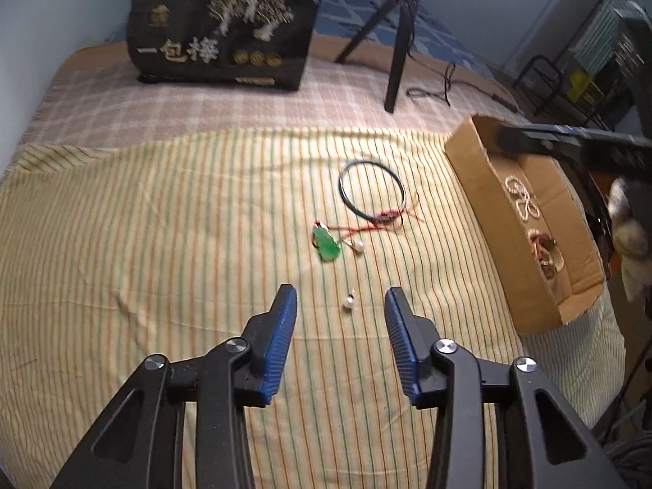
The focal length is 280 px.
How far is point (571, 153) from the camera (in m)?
0.12
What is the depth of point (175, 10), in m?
0.21
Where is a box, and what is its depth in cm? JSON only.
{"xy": [539, 303], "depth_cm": 20.6}
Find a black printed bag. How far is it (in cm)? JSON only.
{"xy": [223, 24], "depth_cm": 23.4}
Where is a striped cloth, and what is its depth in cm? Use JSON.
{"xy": [111, 258], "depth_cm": 16.8}
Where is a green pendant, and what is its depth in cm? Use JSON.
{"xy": [328, 248], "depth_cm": 23.0}
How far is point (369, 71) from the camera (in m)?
0.40
